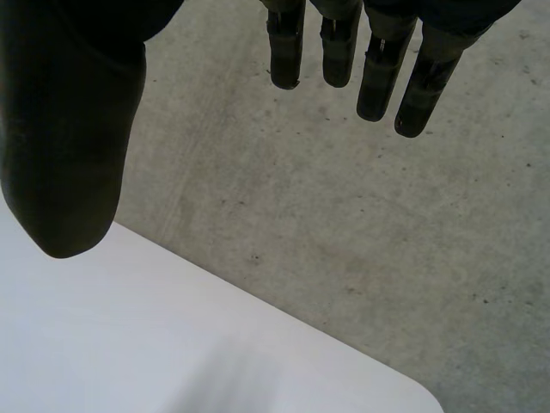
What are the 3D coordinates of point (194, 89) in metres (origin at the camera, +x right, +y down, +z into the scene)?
(-0.156, -0.232, 0.683)

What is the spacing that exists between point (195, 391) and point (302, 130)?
1.545ft

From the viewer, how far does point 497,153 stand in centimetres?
60.6

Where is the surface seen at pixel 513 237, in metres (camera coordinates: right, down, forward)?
(0.446, 0.062, 0.619)

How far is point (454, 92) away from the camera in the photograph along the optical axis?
1.984ft

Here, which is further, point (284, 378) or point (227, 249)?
point (227, 249)

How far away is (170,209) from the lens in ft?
2.39

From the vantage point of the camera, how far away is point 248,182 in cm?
69.0

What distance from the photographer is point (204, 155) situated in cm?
69.8

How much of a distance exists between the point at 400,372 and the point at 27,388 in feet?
2.09

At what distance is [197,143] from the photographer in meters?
0.70

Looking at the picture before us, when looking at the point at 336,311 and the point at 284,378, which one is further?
the point at 336,311

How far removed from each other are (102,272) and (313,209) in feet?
1.29

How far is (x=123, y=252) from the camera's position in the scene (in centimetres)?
64.5

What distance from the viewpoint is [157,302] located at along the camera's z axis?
545mm

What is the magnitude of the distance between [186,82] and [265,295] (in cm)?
46.9

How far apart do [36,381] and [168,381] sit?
137 millimetres

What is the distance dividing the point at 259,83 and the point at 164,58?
20.4 centimetres

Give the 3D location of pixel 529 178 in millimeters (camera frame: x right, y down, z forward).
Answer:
(463, -45, 602)

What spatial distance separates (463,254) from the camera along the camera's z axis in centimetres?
63.7
